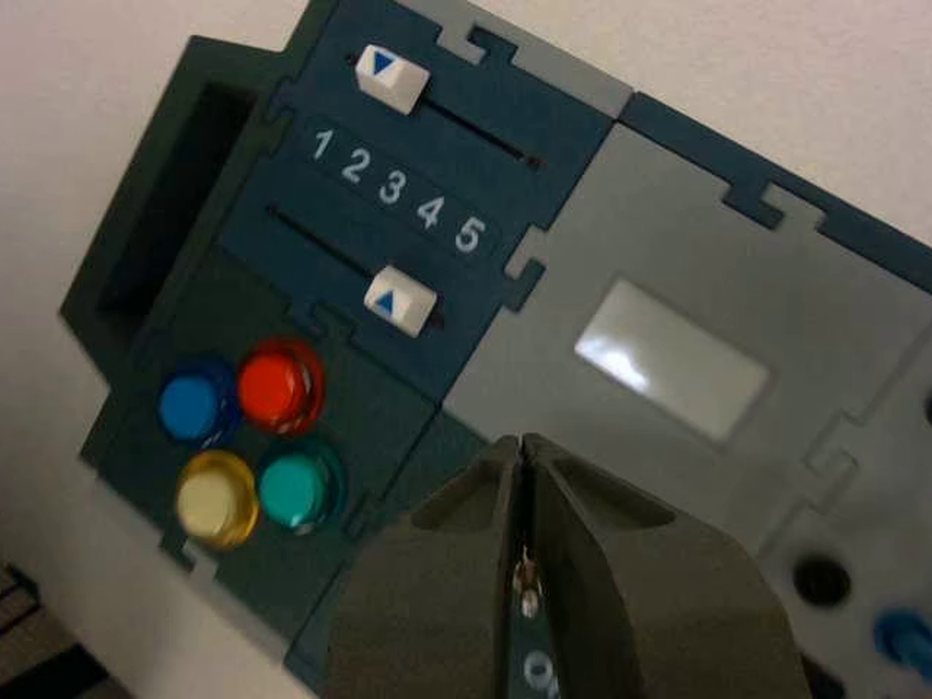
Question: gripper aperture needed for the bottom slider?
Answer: Probably around 19 mm.

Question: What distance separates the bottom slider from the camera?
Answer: Roughly 179 mm from the viewpoint.

